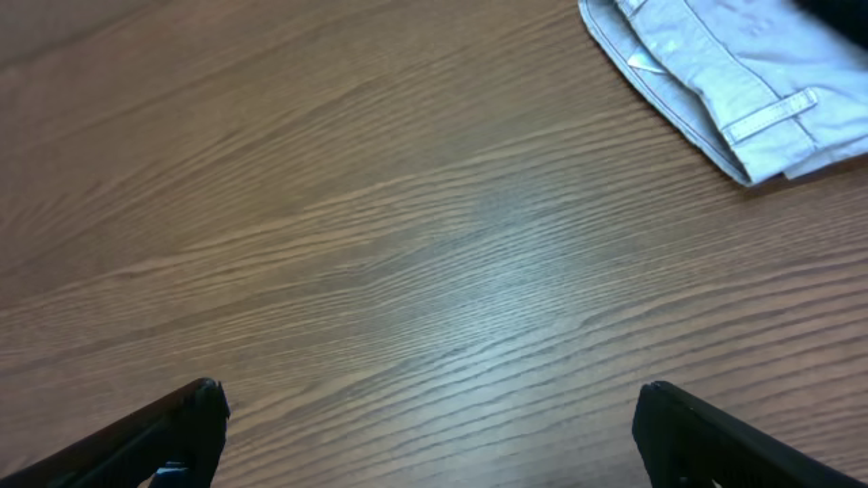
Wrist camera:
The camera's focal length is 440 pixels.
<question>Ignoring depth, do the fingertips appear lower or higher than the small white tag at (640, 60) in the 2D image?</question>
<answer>Lower.</answer>
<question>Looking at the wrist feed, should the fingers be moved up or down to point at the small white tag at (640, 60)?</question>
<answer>Up.</answer>
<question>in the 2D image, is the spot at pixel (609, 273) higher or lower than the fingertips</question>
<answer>Higher.</answer>
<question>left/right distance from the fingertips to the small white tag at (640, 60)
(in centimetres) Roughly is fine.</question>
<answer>Right 17 centimeters.</answer>
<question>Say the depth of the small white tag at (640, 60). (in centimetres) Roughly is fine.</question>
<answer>36 centimeters.</answer>
